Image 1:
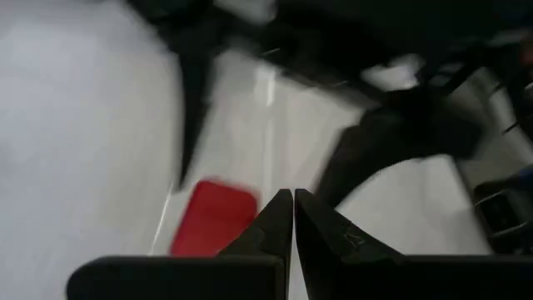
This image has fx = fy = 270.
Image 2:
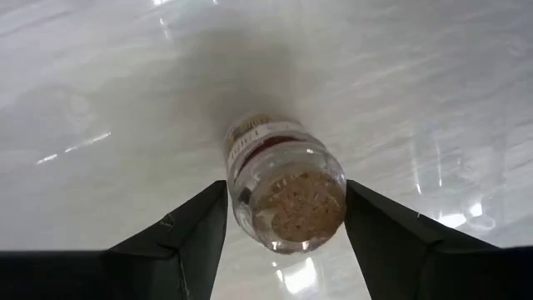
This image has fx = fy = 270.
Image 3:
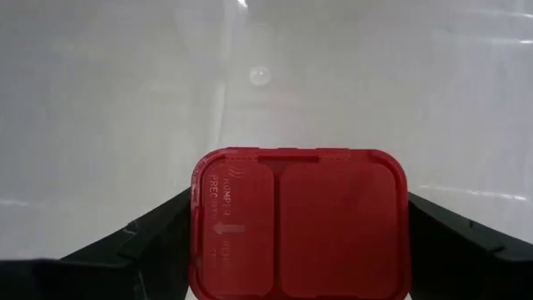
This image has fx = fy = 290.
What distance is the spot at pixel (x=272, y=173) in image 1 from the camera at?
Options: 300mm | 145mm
300mm
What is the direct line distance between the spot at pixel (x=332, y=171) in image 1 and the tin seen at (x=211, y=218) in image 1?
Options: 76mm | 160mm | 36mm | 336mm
76mm
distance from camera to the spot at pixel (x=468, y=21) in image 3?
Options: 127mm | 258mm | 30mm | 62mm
258mm
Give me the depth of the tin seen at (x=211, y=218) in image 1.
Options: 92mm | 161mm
161mm
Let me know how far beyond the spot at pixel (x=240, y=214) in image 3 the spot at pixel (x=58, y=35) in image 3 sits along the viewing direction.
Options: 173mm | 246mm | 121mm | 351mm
173mm
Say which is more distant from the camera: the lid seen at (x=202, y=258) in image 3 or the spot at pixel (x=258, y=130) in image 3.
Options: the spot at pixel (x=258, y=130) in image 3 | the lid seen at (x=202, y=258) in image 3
the spot at pixel (x=258, y=130) in image 3
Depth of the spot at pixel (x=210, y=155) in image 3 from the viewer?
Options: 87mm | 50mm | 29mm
87mm
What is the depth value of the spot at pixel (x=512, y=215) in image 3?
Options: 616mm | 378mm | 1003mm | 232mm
232mm
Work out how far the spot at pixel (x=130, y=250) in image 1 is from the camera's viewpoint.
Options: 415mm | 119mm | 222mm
222mm
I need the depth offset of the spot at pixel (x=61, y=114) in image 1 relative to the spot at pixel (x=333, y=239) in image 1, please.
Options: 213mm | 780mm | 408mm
213mm
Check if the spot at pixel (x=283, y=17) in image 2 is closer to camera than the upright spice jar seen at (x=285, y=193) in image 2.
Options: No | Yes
No
